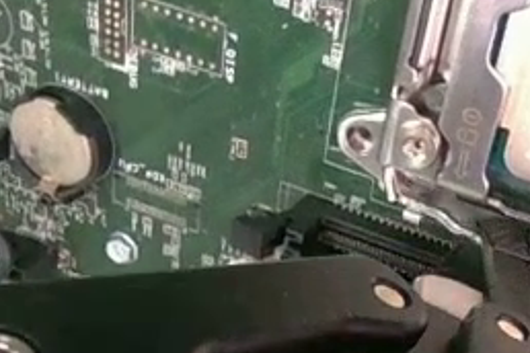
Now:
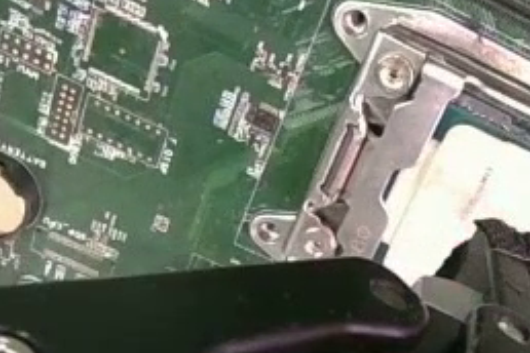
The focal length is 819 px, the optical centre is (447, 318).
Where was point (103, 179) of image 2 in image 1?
[168, 101]
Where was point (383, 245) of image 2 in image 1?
[501, 131]
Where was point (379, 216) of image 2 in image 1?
[489, 89]
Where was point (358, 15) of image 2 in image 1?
out of view
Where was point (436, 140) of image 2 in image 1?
out of view
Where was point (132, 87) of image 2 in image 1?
out of view
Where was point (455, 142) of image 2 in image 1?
out of view
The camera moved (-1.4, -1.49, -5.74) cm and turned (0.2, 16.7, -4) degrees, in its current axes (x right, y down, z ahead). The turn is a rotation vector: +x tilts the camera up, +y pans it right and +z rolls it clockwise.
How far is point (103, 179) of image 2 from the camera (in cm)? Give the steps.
Same point in image 1: (168, 101)
Lens distortion: small
Without the rotation = (168, 101) rotated by (-0.2, -16.7, 4) degrees = (-117, 39)
Shift in x = -117 - 103 = -220 px
Pixels from centre = -117 - 447 = -564 px
Depth = (focal length · move right - pixels from centre · move ahead) / shift = (819 · (-1.4) - (-564) · (-5.74)) / (-220) = (-1146.6 - 3237.36) / (-220) = -4383.96 / (-220) = 19.9 cm
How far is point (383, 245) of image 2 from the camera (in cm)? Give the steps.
Same point in image 1: (501, 131)
Lens distortion: small
Without the rotation = (501, 131) rotated by (-0.2, -16.7, 4) degrees = (273, 126)
Shift in y = 126 - 245 = -119 px
Pixels from centre = 126 - 318 = -192 px
Depth = (focal length · move down - pixels from centre · move ahead) / shift = (819 · (-1.49) - (-192) · (-5.74)) / (-119) = (-1220.31 - 1102.08) / (-119) = -2322.39 / (-119) = 19.5 cm
